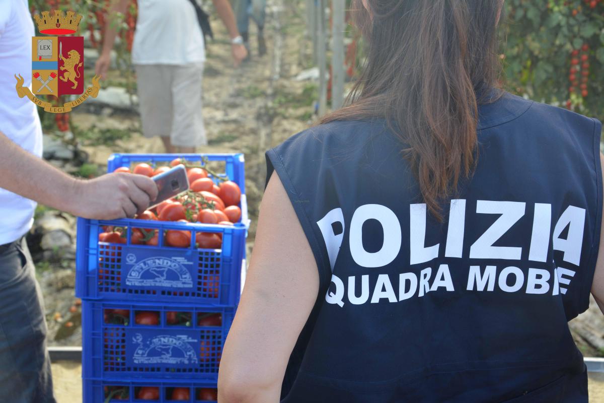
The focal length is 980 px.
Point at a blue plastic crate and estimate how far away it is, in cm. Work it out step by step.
Location: (159, 265)
Endpoints: (76, 261), (239, 267)
Apparent span = √((239 - 76)² + (267 - 261)²) = 163 px
Real span ≈ 29.1 cm
Depth = focal length · real span / apparent span = 980 · 29.1 / 163 = 175.0 cm
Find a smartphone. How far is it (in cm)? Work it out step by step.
Location: (170, 184)
Endpoints: (148, 207), (186, 169)
Apparent span = √((186 - 148)² + (207 - 169)²) = 54 px
Real span ≈ 9.8 cm
Depth = focal length · real span / apparent span = 980 · 9.8 / 54 = 177.9 cm
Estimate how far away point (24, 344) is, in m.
1.778
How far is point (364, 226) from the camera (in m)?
1.282
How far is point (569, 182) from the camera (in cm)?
130.7
